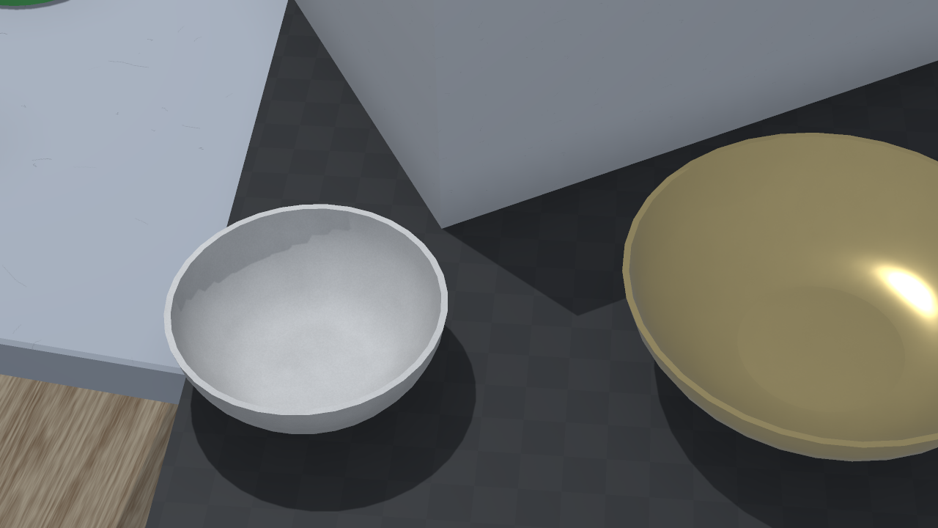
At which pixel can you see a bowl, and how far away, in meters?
[797,292], 0.775 meters

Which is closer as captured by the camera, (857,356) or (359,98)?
(857,356)

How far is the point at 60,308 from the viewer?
783 millimetres

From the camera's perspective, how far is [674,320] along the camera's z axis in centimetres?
74.7

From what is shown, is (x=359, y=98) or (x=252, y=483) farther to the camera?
(x=359, y=98)

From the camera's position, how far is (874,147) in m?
0.776

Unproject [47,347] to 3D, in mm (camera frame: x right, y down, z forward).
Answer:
(-200, 40, 766)

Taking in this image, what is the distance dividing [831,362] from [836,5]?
7.85 inches

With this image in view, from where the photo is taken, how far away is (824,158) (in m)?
0.784

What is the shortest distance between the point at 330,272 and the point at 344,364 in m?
0.049

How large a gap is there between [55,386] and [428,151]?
97.8 cm

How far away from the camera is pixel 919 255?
2.535 ft

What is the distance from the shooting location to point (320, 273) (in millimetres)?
772

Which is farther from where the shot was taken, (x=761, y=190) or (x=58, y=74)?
(x=58, y=74)

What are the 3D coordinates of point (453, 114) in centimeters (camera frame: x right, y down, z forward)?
(-0.7, -7.1, 76.3)

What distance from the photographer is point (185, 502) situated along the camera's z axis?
701 mm

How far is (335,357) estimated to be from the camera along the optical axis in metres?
0.751

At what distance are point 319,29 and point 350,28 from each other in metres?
0.067
